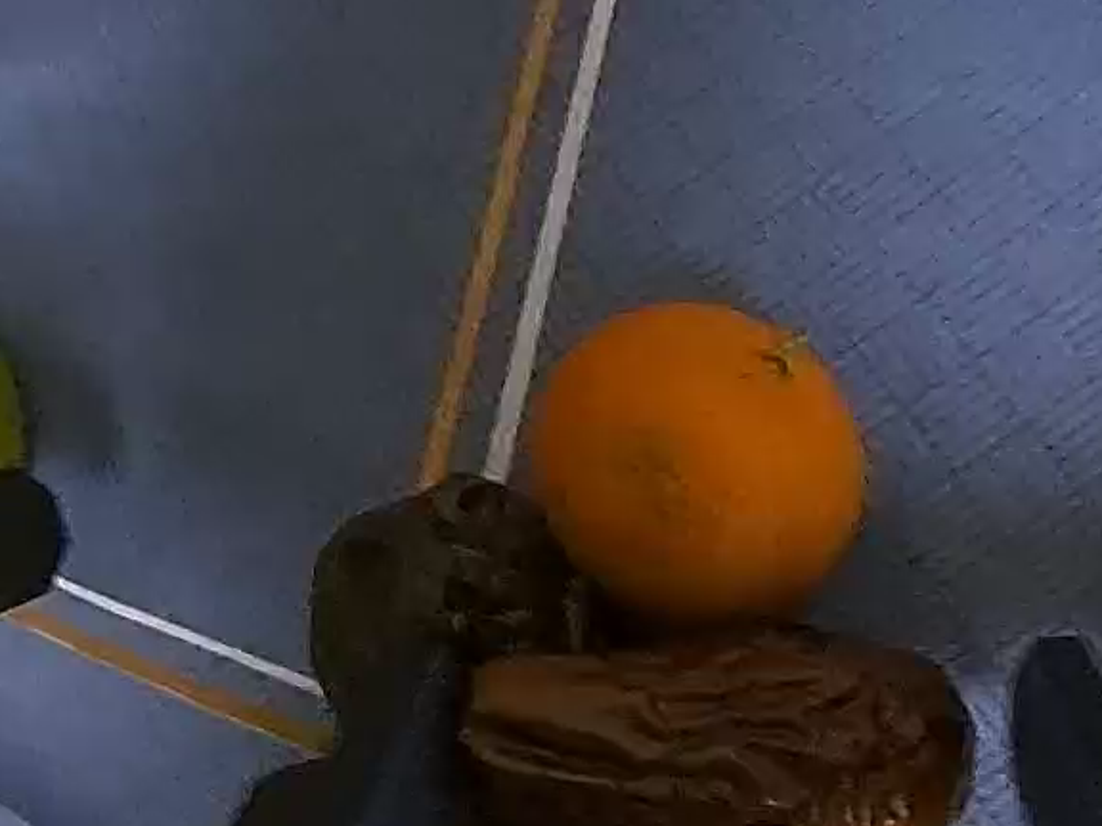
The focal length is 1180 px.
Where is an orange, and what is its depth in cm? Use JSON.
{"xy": [699, 461], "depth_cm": 11.6}
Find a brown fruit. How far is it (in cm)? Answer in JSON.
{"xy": [710, 777], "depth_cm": 10.6}
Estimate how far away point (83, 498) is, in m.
0.17
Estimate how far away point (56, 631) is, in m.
0.16
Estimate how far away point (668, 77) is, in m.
0.16
